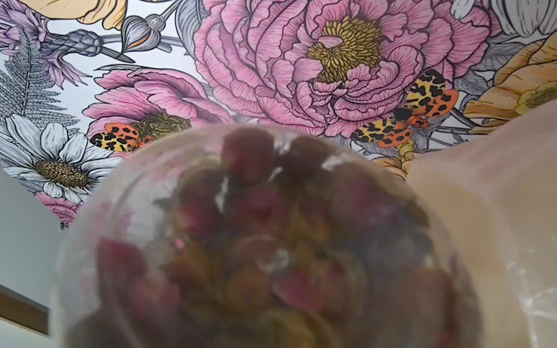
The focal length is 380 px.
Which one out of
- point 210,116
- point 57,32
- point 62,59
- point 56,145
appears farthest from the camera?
point 56,145

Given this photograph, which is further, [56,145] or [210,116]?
[56,145]

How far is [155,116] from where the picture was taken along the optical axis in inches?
21.78

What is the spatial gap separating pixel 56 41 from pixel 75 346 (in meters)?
0.462

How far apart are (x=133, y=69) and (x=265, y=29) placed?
0.189 m

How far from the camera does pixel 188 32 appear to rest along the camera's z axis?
440 millimetres

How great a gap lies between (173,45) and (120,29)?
0.066 m

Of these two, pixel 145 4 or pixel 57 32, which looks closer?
pixel 145 4

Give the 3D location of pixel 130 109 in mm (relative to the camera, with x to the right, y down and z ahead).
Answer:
(-225, -91, 541)

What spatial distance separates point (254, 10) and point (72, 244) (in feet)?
1.160

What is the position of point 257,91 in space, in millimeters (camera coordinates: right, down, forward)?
(-32, -108, 516)

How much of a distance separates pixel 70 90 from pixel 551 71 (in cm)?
64.4

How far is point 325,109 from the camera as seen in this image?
0.544 meters

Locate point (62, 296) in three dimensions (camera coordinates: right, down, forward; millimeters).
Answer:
(-67, 35, 112)

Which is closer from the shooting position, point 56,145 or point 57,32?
point 57,32

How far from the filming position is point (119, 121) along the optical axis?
56.2 centimetres

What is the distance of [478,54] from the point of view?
0.479m

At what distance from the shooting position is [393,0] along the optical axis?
0.417 meters

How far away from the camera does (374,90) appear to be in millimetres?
521

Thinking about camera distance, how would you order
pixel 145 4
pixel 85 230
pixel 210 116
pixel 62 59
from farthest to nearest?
pixel 210 116 → pixel 62 59 → pixel 145 4 → pixel 85 230

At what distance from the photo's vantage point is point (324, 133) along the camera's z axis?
1.917 feet

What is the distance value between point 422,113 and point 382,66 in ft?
0.363

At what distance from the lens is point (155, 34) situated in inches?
17.35
